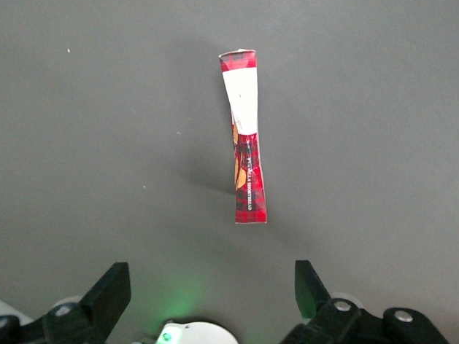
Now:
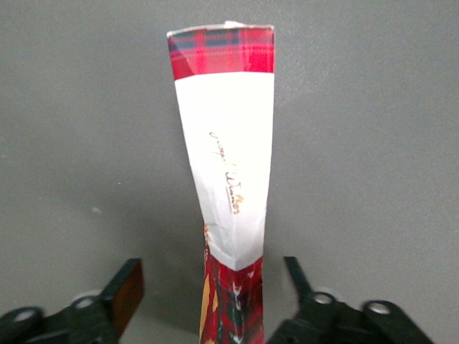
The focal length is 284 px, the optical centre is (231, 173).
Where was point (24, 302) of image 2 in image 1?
[144, 184]
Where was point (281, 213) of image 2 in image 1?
[272, 130]
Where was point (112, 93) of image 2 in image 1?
[182, 72]
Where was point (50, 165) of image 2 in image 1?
[153, 112]
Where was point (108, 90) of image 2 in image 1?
[180, 70]
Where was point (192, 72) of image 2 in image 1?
[228, 69]
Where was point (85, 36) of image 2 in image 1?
[166, 43]
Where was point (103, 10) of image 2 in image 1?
[175, 29]
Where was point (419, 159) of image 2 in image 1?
[343, 96]
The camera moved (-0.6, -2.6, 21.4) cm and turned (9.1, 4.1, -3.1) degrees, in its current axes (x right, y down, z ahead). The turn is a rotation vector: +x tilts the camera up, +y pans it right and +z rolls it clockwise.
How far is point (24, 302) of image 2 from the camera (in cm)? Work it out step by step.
Same point in image 1: (144, 184)
Lens distortion: small
Corrected for the turn = (144, 184) rotated by (-9.1, -4.1, 3.1) degrees = (118, 225)
Shift in x = 118 - 24 = 94 px
Pixels from centre = 118 - 231 = -113 px
Depth = (focal length · move right - pixels from centre · move ahead) / shift = (284 · (-0.6) - (-113) · 21.4) / 94 = (-170.4 - (-2418.2)) / 94 = 2247.8 / 94 = 23.9 cm
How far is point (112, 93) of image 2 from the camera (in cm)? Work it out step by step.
Same point in image 1: (182, 72)
Lens distortion: small
Corrected for the turn = (182, 72) rotated by (-9.1, -4.1, 3.1) degrees = (168, 117)
Shift in x = 168 - 112 = 56 px
Pixels from centre = 168 - 231 = -63 px
Depth = (focal length · move right - pixels from centre · move ahead) / shift = (284 · (-0.6) - (-63) · 21.4) / 56 = (-170.4 - (-1348.2)) / 56 = 1177.8 / 56 = 21.0 cm
